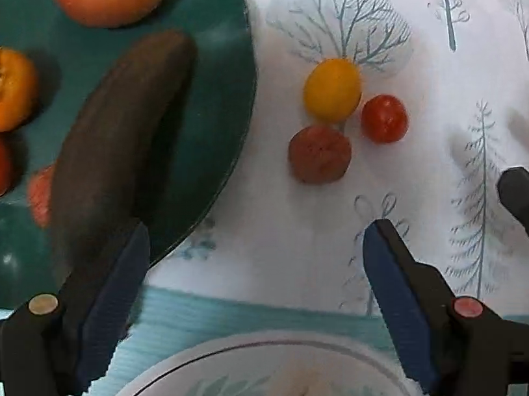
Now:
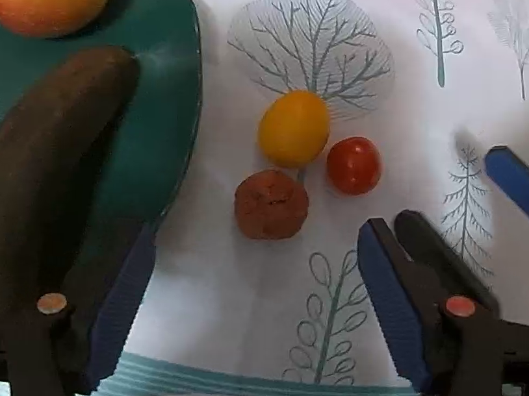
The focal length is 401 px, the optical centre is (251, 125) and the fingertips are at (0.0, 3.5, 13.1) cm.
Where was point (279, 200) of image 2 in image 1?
[326, 148]
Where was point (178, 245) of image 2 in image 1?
[241, 194]
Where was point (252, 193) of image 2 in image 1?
[302, 144]
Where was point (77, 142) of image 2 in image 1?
[156, 108]
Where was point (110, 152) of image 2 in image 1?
[182, 118]
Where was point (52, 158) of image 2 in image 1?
[142, 119]
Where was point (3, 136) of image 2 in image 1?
[96, 105]
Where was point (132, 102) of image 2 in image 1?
[195, 76]
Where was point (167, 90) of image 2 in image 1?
[224, 65]
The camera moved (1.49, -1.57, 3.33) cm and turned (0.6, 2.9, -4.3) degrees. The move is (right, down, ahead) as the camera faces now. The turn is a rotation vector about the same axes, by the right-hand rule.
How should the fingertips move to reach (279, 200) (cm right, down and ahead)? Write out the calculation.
Same point in image 1: (326, 148)
Lens distortion: small
With the camera's turn undone = (326, 148) rotated by (-0.6, -2.9, 4.3) degrees = (303, 157)
Disparity in y = 157 - 200 = -43 px
Pixels from centre = 157 - 125 = 32 px
Depth = (focal length * move down - pixels from centre * move ahead) / disparity = (401 * (-1.57) - 32 * 3.33) / (-43) = (-629.57 - 106.56) / (-43) = -736.13 / (-43) = 17.1 cm
Right of the camera = (x - centre x) * depth / focal length = (279 - 251) * 17.1 / 401 = 1.2 cm
Down from the camera = (y - centre y) * depth / focal length = (200 - 125) * 17.1 / 401 = 3.2 cm
From the fingertips = (right, down, depth) - fingertips = (1.2, 3.2, 17.1) - (0.0, 3.5, 13.1) = (1.2, -0.3, 4.0) cm
Would the fingertips close on that exact spot? no
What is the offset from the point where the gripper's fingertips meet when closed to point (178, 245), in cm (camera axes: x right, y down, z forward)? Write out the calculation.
Same point in image 1: (241, 194)
Lens distortion: too large to triangulate
Estimated depth: about 17.0 cm
Right of the camera: about -3.2 cm
Down from the camera: about 5.3 cm
From the fingertips = (right, down, depth) - fingertips = (-3.2, 5.3, 17.0) - (0.0, 3.5, 13.1) = (-3.2, 1.8, 3.9) cm
Would the fingertips close on that exact spot? no
